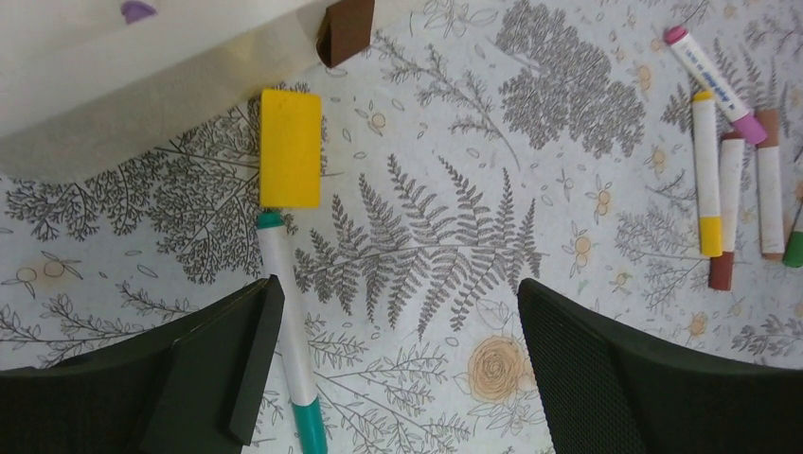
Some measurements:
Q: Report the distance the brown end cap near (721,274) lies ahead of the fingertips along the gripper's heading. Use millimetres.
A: Looks like 91 mm.
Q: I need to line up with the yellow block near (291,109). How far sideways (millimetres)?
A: 46 mm to the left, roughly.
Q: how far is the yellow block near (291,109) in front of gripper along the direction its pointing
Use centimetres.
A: 7.0 cm more.
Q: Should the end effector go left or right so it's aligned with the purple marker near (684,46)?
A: right
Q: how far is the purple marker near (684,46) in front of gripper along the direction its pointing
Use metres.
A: 0.203 m.
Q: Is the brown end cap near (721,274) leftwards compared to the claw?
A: no
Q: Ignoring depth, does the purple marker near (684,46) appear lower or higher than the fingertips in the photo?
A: The purple marker near (684,46) is higher in the photo.
